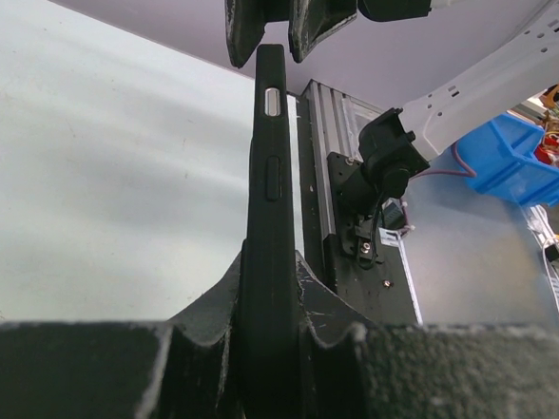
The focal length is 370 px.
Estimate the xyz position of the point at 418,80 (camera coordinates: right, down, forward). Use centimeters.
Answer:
(28.6, -26.6, 76.3)

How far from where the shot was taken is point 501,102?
0.41 m

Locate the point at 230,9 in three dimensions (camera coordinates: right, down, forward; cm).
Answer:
(-2.4, -9.7, 18.0)

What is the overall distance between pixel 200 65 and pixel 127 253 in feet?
1.29

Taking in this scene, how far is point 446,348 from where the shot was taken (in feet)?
0.11

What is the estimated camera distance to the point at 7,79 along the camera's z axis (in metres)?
0.44

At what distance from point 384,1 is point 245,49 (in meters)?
0.16

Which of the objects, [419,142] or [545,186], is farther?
[545,186]

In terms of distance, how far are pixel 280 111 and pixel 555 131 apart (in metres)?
4.38

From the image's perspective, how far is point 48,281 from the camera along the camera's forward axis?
32.6cm

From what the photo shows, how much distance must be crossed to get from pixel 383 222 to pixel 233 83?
1.146ft

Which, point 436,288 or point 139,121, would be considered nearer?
point 139,121

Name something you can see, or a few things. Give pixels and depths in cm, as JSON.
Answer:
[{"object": "blue bin", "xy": [509, 154], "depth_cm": 70.2}, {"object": "case", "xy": [269, 169], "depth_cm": 11.4}]

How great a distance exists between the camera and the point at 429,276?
556 mm

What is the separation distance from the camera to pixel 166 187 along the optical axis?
1.469 feet

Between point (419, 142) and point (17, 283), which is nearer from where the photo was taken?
point (17, 283)

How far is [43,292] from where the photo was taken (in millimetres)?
320

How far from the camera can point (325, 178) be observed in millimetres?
582
